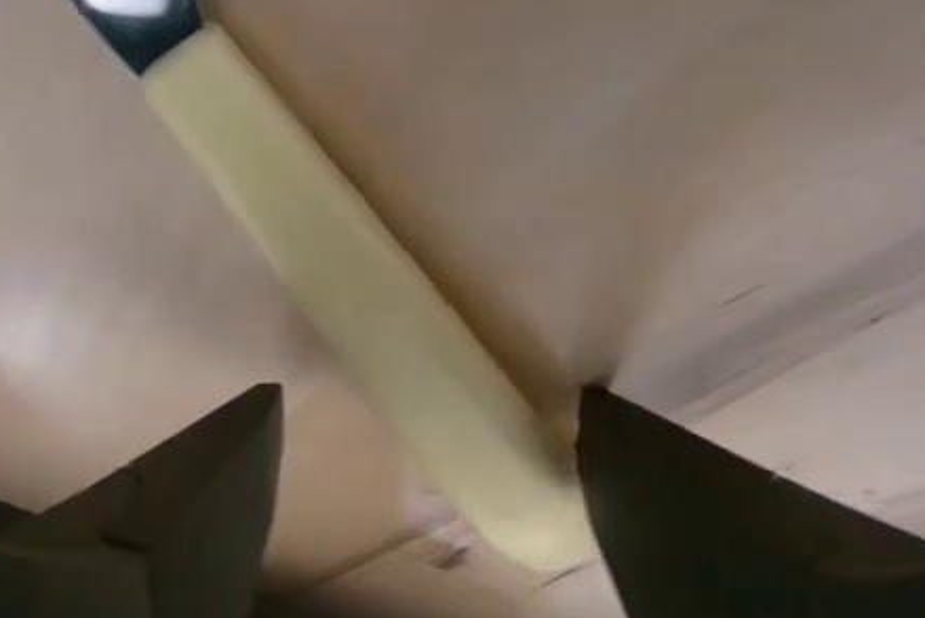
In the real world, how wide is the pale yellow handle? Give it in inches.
0.6 in.
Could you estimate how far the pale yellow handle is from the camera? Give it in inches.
3.6 in.
